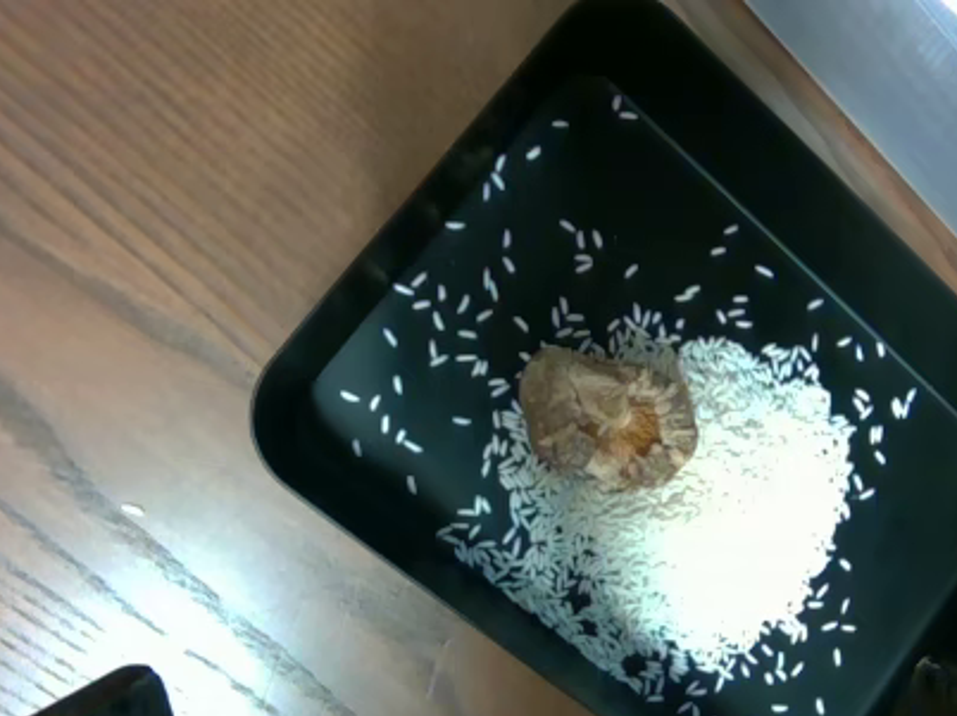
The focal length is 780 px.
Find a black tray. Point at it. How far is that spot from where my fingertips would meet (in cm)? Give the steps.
Where the fingertips would meet: pixel (528, 702), depth ≈ 9.5 cm
Black tray: pixel (660, 174), depth ≈ 28.2 cm
Ahead = object depth - fingertip depth = 28.2 - 9.5 = 18.7 cm
Right of the fingertips ≈ 4.6 cm
Down from the fingertips ≈ -12.7 cm
Total distance = sqrt(ahead^2 + right^2 + down^2) = sqrt(18.7^2 + 4.6^2 + (-12.7)^2) = 23.1 cm
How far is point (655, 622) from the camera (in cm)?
28.8
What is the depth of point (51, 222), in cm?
24.3
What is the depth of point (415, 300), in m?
0.264
